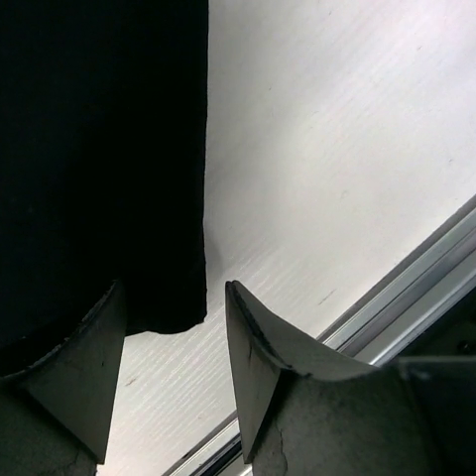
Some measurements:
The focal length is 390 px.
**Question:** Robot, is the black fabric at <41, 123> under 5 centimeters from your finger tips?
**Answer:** no

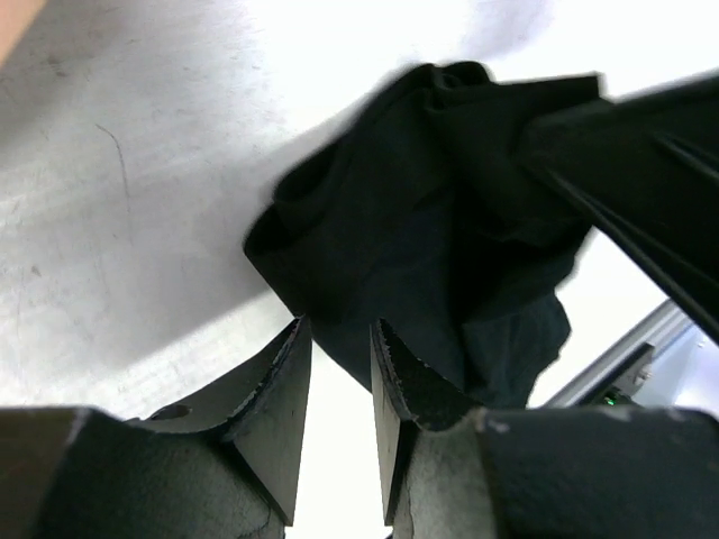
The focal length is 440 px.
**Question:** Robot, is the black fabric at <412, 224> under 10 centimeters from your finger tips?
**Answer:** yes

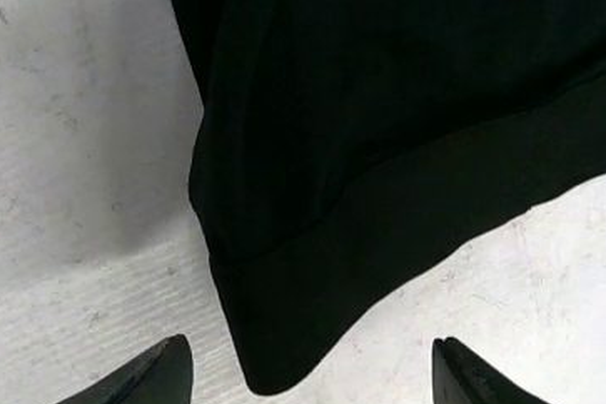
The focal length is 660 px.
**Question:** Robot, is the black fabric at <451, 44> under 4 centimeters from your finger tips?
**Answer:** no

